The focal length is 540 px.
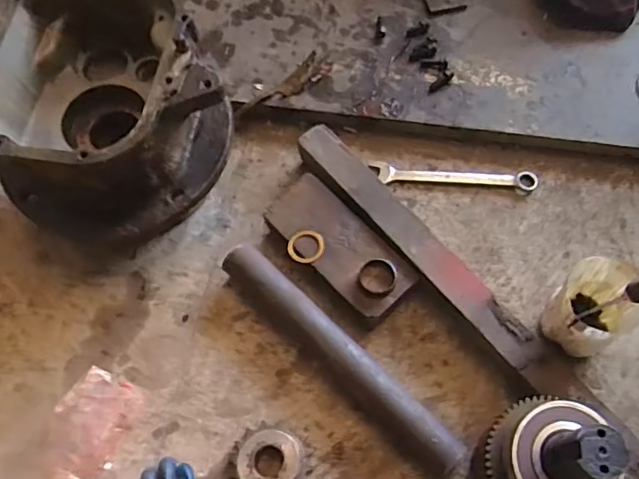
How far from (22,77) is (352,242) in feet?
1.51

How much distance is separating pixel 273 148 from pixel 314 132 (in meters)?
0.09

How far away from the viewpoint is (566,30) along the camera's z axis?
0.88m

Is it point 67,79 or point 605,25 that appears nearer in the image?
point 67,79

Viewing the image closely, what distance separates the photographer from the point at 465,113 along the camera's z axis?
2.700 ft

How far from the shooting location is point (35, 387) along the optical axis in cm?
73.1

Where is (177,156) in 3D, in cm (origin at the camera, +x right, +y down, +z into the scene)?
(-17.6, -10.4, 72.3)

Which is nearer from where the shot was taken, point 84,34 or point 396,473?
point 396,473

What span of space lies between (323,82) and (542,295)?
467 mm

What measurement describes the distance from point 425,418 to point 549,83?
56.1 centimetres

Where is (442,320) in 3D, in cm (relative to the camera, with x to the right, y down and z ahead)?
(17.2, 11.3, 73.2)

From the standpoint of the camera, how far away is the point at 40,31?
76.4 cm

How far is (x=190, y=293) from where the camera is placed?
30.41 inches

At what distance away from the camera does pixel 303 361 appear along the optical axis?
0.71 meters

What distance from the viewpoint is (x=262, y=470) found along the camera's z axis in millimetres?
653

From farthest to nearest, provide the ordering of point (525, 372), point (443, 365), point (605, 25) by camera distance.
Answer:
point (605, 25), point (443, 365), point (525, 372)

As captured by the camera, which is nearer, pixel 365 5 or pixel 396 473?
pixel 396 473

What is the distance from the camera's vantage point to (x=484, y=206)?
0.79 meters

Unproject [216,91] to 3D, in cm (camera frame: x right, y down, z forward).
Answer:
(-11.6, -17.0, 65.9)

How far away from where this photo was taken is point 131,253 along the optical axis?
78.9 centimetres

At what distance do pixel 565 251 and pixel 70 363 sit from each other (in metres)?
0.68

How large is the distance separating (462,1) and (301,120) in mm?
348

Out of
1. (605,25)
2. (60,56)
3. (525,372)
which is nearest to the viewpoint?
(525,372)
